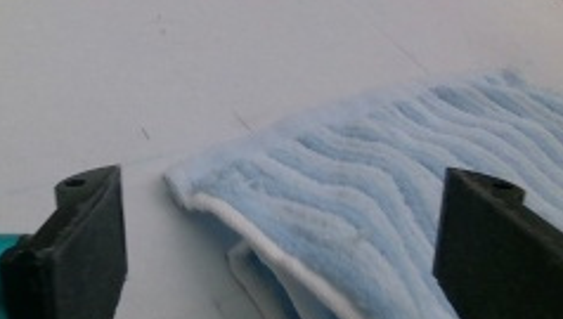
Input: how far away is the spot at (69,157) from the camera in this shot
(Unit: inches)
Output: The depth is 6.5 in.
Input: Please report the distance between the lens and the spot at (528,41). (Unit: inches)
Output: 16.6 in, roughly.
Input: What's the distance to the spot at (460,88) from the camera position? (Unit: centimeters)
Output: Somewhere near 28.2 cm.
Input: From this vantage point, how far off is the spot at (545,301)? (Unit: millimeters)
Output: I'd estimate 77 mm.
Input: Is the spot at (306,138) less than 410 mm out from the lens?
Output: yep
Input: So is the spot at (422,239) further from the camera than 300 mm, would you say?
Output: nope
